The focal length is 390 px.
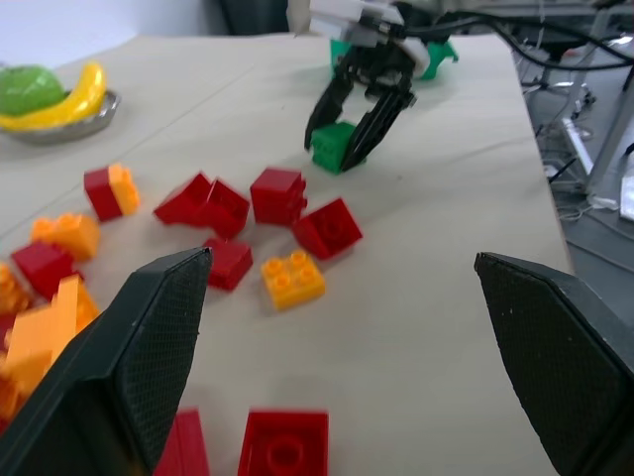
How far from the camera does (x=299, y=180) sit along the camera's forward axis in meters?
0.282

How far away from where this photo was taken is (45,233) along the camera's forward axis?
0.821 ft

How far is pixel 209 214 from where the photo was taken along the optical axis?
10.49 inches

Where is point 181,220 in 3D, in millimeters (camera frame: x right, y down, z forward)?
(-102, -14, 293)

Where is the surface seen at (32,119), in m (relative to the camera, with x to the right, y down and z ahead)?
(-0.321, -0.135, 0.434)

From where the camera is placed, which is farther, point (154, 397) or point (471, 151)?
point (471, 151)

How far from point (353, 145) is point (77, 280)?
226mm

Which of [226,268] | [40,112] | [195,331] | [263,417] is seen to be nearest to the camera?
[195,331]

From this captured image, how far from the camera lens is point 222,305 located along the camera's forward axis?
0.224m

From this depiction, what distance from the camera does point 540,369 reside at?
74 mm

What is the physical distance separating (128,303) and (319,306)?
0.155m

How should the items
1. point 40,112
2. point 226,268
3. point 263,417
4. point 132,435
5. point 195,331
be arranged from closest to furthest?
point 132,435 < point 195,331 < point 263,417 < point 226,268 < point 40,112

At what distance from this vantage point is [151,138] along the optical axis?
450 millimetres

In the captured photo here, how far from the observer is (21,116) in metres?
0.435

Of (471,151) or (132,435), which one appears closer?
(132,435)

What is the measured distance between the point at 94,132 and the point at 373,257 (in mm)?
399

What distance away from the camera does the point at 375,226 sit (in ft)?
0.910

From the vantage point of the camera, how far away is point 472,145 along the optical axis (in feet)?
1.230

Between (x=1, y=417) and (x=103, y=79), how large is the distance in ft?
1.457

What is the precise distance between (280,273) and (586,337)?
17.8 cm

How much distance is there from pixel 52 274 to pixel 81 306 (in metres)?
0.055

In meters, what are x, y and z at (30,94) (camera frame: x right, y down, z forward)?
(-0.322, -0.163, 0.432)

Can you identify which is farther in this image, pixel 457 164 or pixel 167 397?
pixel 457 164
